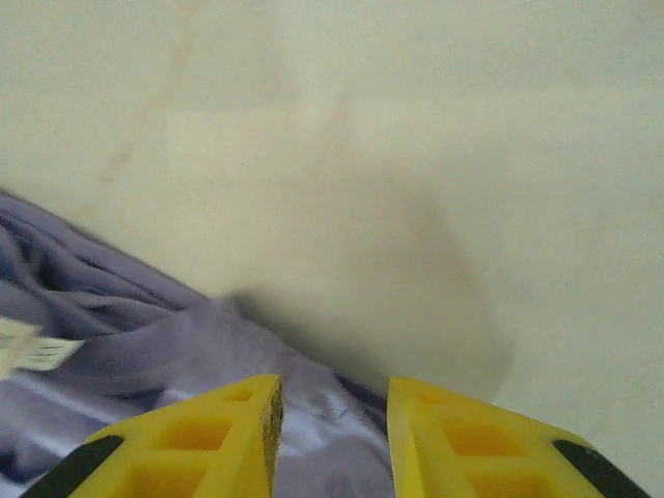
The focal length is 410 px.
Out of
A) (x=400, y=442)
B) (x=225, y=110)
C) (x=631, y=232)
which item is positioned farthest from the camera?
(x=225, y=110)

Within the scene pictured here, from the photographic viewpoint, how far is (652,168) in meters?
0.101

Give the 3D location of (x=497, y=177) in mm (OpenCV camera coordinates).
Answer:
(46, -19, 111)

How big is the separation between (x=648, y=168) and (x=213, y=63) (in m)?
0.126

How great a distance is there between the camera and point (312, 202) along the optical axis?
0.415 feet

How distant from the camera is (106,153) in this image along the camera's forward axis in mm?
145

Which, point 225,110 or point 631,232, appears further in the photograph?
point 225,110

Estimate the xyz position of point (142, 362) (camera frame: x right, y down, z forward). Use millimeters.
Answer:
(-66, 40, 144)

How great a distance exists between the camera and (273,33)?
0.122 m

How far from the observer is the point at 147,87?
136 mm

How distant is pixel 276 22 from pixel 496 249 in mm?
93

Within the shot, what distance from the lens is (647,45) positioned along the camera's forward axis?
0.320 feet

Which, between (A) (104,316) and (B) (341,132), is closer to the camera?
(B) (341,132)

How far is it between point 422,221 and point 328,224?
0.028 metres

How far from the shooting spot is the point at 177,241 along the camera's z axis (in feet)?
0.465

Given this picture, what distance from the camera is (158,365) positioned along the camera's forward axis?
5.63 inches

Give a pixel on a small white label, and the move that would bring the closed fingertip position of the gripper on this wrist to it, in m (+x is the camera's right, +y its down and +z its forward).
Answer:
(31,354), offset (-0.100, 0.001, 0.040)
